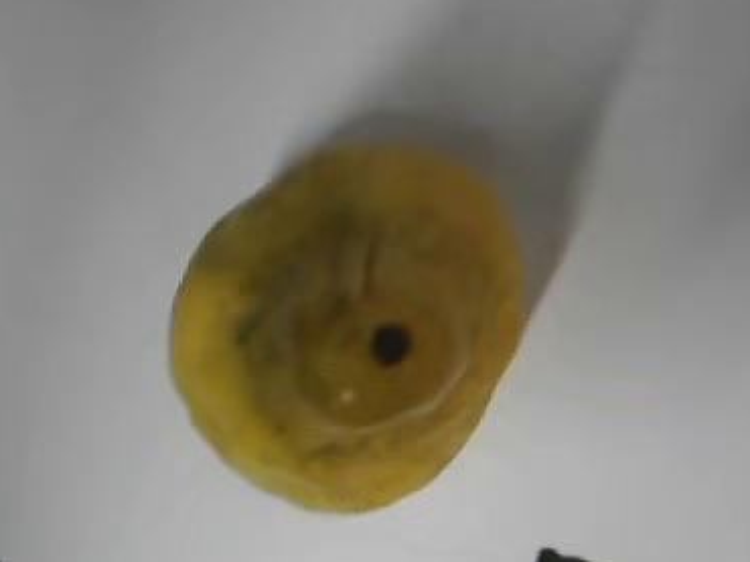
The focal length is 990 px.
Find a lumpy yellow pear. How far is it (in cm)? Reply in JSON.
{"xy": [349, 307], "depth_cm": 16.5}
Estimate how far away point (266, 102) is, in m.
0.220
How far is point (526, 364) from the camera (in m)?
0.223
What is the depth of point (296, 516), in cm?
24.7
